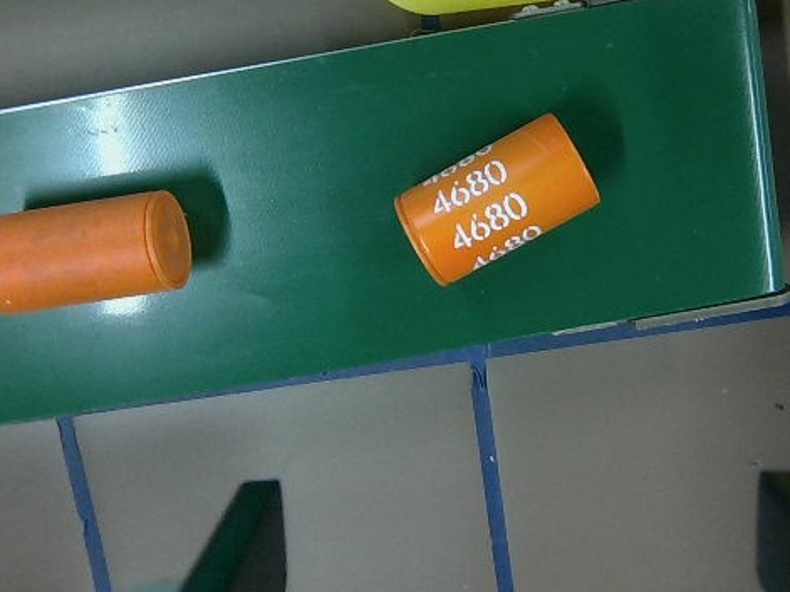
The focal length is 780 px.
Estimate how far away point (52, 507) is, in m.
0.47
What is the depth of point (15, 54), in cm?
42.3
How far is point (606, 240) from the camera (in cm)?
37.7
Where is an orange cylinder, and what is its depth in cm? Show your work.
Position in the image: (527, 183)
Edges: (412, 245), (579, 155)
Apparent size = sqrt((579 - 412)^2 + (245 - 155)^2) = 190 px
Physical size: about 8.2 cm
Distance = focal length * physical size / apparent size = 780 * 8.2 / 190 = 33.7 cm
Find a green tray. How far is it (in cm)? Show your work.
Position in the image: (284, 158)
Edges: (309, 58), (361, 364)
Apparent size = sqrt((361 - 309)^2 + (364 - 58)^2) = 310 px
Physical size: about 14.9 cm
Distance = focal length * physical size / apparent size = 780 * 14.9 / 310 = 37.5 cm
